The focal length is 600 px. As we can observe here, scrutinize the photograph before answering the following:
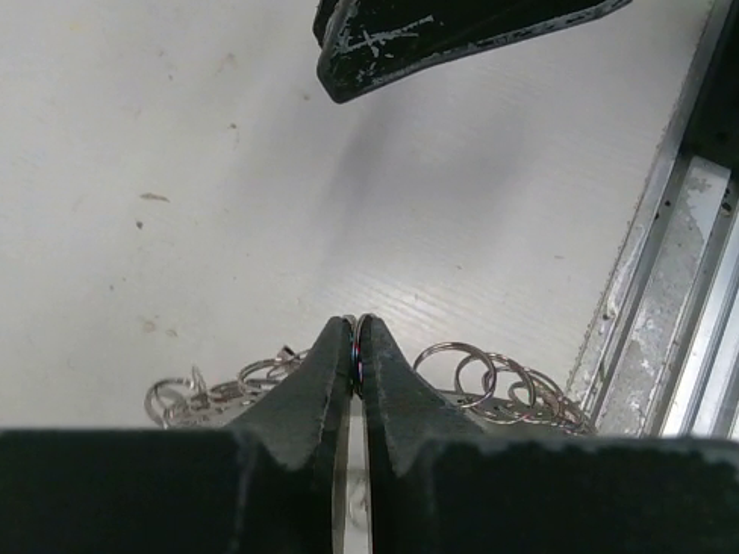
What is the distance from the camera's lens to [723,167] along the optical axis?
31.7cm

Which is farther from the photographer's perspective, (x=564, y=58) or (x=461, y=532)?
(x=564, y=58)

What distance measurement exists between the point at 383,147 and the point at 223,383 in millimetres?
147

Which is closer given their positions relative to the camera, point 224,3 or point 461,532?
point 461,532

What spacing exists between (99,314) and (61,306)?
0.020 meters

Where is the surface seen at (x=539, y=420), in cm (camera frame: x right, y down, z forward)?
(8.3, 6.9, 29.1)

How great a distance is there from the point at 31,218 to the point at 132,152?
6.3cm

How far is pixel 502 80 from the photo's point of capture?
32.4 cm

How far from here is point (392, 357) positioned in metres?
0.113

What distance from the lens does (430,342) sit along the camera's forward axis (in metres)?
0.296

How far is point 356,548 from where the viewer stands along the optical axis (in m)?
0.115

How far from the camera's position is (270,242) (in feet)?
1.005

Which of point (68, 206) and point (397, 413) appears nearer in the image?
point (397, 413)

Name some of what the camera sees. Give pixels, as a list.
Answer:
- keyring [479,373]

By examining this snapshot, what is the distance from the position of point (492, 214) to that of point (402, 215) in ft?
0.155

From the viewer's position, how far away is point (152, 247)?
0.306 metres

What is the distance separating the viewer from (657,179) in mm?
314

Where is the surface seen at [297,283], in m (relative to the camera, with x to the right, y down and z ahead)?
(-0.037, 0.003, 0.302)
